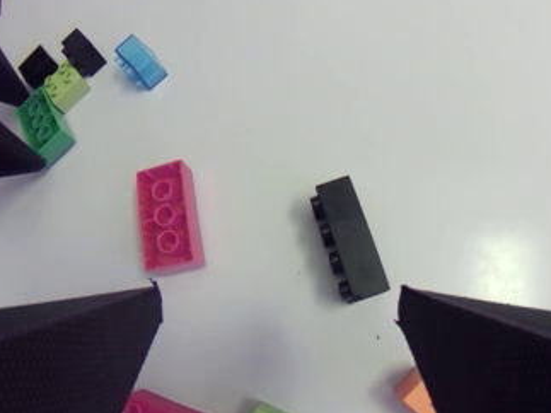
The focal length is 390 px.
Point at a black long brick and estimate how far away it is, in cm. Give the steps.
Location: (350, 238)
Edges: (328, 181), (367, 297)
Apparent size = sqrt((367 - 328)**2 + (297 - 181)**2) = 122 px
Real size ~ 6.2 cm
Depth = focal length * real size / apparent size = 390 * 6.2 / 122 = 19.8 cm
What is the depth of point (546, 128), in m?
0.225
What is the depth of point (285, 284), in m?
0.218
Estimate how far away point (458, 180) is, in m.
0.223
